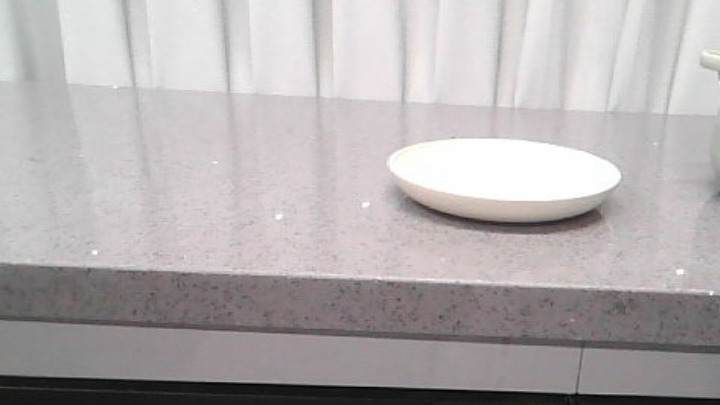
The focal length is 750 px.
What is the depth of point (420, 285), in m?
0.48
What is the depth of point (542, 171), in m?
0.70
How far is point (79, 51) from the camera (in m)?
1.03
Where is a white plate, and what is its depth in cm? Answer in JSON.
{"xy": [504, 175], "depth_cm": 69.5}
